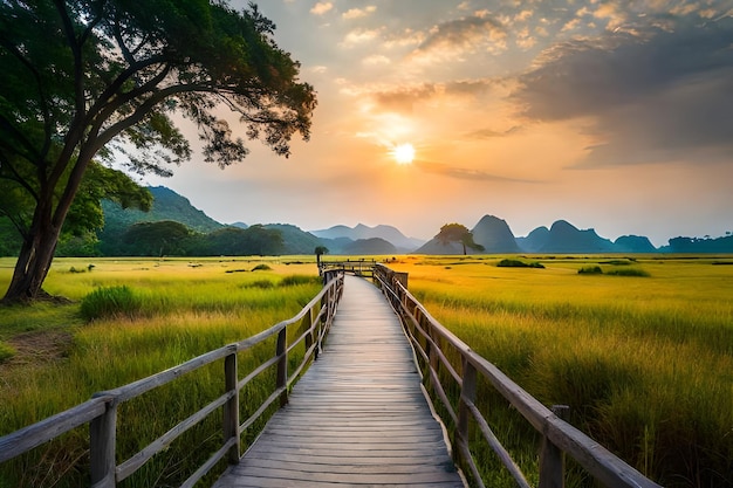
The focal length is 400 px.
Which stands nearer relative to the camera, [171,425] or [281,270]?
[171,425]

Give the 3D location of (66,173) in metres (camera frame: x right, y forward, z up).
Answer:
(-12.92, 17.16, 3.02)

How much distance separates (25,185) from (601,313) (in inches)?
818

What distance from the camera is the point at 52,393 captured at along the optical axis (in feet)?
17.3

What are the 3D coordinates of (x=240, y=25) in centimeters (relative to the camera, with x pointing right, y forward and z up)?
(-443, 1405, 771)

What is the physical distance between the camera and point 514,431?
511cm

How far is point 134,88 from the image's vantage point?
52.1 feet

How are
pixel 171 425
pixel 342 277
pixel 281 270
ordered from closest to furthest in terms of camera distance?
pixel 171 425
pixel 342 277
pixel 281 270

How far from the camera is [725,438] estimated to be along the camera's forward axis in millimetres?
4035

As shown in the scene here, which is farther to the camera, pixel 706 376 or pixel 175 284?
pixel 175 284

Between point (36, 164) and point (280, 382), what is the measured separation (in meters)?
14.9

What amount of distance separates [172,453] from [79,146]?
1968 centimetres

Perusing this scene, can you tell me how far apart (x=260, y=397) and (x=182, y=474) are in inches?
68.3

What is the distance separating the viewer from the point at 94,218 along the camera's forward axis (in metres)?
20.6

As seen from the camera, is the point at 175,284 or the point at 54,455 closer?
the point at 54,455

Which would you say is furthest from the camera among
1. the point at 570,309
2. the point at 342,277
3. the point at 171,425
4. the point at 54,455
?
the point at 342,277

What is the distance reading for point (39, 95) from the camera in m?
14.9

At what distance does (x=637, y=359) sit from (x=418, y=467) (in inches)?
165

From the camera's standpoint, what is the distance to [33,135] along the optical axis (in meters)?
15.4

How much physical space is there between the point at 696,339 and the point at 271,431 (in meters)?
9.04

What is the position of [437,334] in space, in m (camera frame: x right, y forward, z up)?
(1.03, 5.78, -1.31)

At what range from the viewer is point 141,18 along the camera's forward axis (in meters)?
11.0

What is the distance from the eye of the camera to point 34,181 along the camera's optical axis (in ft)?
54.9
